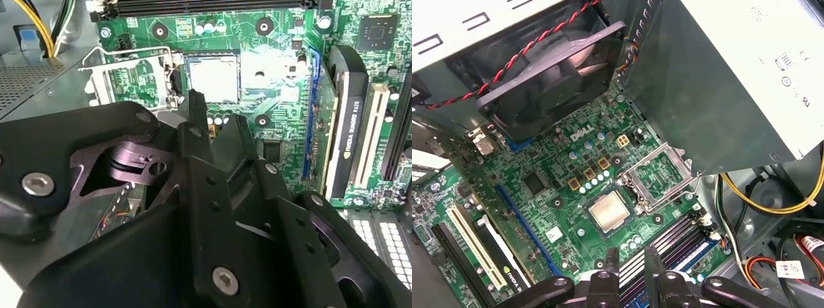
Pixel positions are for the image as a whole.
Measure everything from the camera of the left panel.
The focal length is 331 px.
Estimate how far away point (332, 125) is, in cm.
17.9
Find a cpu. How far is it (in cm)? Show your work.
Position in the image: (213, 80)
Endpoints: (187, 78), (239, 77)
Size in pixels = √((239 - 187)² + (78 - 77)²) = 52 px
Physical size ≈ 4.0 cm
Distance from the camera = focal length × physical size / size in pixels = 331 × 4.0 / 52 = 25.5 cm
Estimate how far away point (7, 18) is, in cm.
27.4
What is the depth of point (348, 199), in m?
0.29
